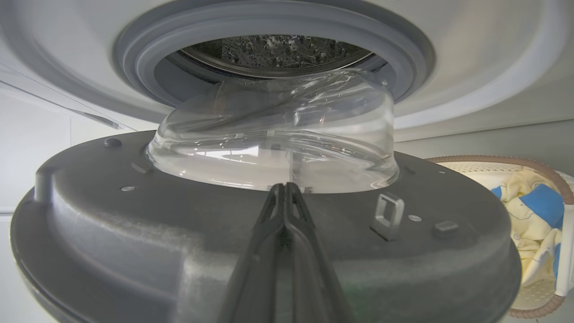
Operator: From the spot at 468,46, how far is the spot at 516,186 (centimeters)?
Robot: 36.2 cm
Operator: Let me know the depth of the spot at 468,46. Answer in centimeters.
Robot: 14.8 cm
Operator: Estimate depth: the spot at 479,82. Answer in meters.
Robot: 0.203 m
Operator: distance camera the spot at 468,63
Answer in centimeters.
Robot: 17.1 cm
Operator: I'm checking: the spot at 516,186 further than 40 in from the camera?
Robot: No
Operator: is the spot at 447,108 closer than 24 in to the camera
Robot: Yes
